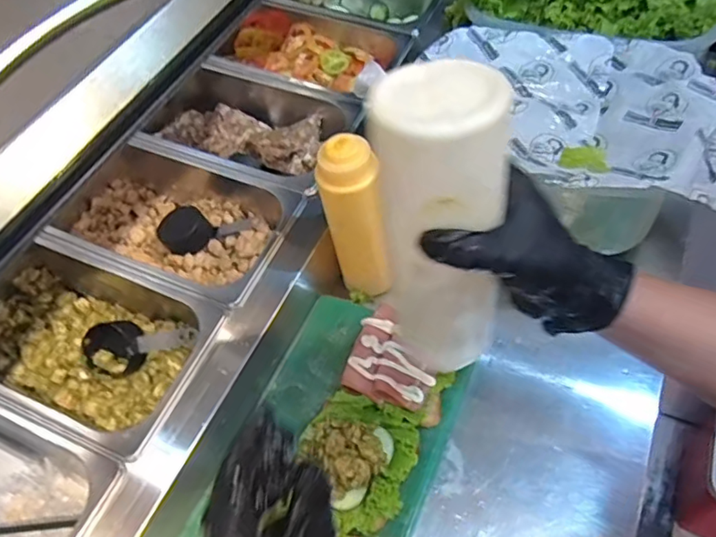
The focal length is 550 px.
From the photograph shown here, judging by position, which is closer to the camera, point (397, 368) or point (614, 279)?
point (614, 279)

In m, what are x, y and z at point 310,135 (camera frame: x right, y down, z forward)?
(-0.067, -0.186, 0.774)

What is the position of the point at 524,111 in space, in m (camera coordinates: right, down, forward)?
(0.195, -0.183, 0.647)

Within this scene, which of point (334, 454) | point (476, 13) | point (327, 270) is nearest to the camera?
point (334, 454)

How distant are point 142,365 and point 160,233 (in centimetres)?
17.4

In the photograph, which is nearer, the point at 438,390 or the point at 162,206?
the point at 438,390

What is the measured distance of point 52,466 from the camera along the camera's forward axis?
0.595 meters

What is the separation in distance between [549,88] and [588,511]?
1.577 feet

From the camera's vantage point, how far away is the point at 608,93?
0.668m

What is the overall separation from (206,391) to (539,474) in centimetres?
34.3

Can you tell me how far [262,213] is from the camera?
2.369 feet

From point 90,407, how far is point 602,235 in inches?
23.61

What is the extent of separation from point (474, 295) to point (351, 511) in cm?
25.9

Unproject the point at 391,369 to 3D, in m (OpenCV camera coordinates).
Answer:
(0.034, 0.102, 0.558)

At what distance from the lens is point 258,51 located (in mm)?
904

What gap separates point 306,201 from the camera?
2.222 ft

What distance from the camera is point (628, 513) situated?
0.518 meters

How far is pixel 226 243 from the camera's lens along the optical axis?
70.9cm

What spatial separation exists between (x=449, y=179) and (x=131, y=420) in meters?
0.423

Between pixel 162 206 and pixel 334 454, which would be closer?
pixel 334 454

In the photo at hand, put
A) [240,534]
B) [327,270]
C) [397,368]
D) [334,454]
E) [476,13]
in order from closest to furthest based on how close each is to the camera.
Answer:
[240,534], [334,454], [397,368], [327,270], [476,13]

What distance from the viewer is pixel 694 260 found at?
86.3 centimetres

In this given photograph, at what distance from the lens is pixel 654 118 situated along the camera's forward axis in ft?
2.044
